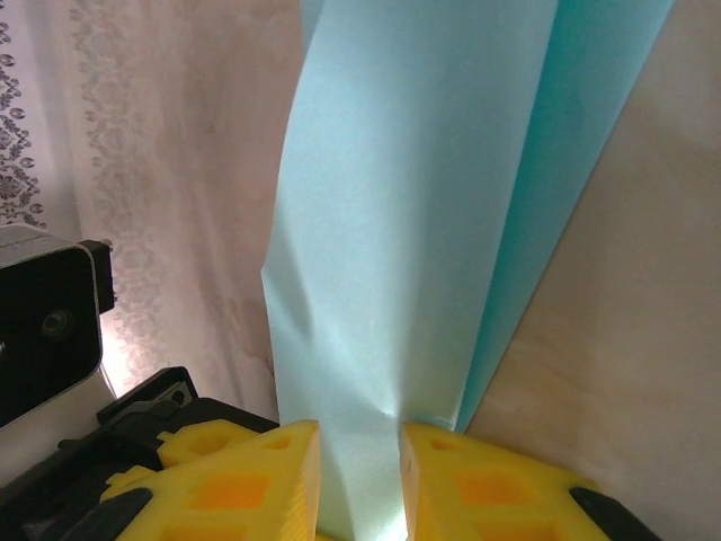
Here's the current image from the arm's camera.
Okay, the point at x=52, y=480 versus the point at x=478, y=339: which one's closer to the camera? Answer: the point at x=478, y=339
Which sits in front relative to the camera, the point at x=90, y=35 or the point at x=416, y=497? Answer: the point at x=416, y=497
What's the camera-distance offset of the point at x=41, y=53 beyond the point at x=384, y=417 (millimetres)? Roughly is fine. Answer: approximately 439mm
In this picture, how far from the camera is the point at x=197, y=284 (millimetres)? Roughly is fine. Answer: approximately 211mm
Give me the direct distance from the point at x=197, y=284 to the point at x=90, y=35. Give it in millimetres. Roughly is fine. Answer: approximately 511mm
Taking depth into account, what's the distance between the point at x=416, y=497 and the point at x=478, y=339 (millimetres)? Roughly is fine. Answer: approximately 30mm
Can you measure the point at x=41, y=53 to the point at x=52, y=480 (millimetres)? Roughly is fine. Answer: approximately 613mm
